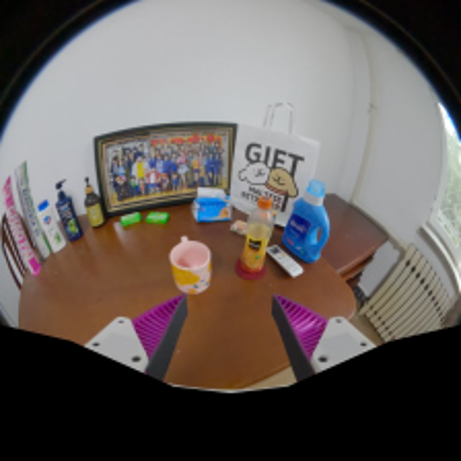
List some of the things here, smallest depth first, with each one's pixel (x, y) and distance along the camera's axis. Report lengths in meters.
- orange juice bottle: [260, 227], 0.385 m
- pink mug: [190, 260], 0.462 m
- blue detergent bottle: [305, 233], 0.512 m
- brown glass bottle: [93, 206], 0.524 m
- white remote control: [278, 256], 0.536 m
- white gift bag: [280, 167], 0.587 m
- green small packet: [130, 219], 0.618 m
- green small packet: [155, 217], 0.636 m
- blue tissue pack: [204, 208], 0.655 m
- framed group photo: [155, 165], 0.655 m

